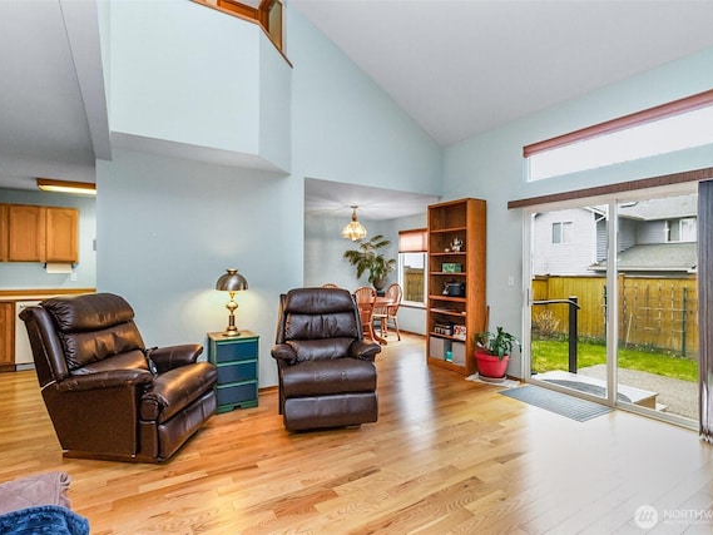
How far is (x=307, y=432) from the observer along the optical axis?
2.84 meters

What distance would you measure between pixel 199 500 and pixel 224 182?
278cm

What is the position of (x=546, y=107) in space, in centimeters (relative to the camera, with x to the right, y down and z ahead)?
(205, -173, 393)

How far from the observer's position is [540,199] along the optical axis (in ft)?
12.7

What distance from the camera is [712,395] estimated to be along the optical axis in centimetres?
278

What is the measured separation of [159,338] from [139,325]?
221 millimetres

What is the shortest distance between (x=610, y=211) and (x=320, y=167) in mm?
2966

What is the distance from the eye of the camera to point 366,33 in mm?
3896

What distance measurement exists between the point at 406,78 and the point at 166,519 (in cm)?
459

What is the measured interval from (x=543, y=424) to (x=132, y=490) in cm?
303

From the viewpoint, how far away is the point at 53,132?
2772mm

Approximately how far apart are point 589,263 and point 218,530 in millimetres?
3817

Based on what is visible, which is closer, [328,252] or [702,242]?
[702,242]

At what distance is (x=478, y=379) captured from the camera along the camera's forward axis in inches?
167

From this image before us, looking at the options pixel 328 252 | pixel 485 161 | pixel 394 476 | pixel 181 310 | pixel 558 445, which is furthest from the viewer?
pixel 328 252

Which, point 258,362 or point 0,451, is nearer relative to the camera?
point 0,451

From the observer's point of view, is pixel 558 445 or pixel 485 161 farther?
pixel 485 161

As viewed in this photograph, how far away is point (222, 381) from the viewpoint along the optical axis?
126 inches

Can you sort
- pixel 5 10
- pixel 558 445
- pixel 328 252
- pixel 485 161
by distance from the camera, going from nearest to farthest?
1. pixel 5 10
2. pixel 558 445
3. pixel 485 161
4. pixel 328 252

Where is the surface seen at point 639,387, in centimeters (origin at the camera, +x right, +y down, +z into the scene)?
(262, 111, 339)

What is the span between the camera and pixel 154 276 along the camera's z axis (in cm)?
337

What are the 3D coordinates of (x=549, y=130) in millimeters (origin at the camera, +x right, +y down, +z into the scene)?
(2072, -1471, 3919)

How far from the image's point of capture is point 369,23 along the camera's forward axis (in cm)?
376
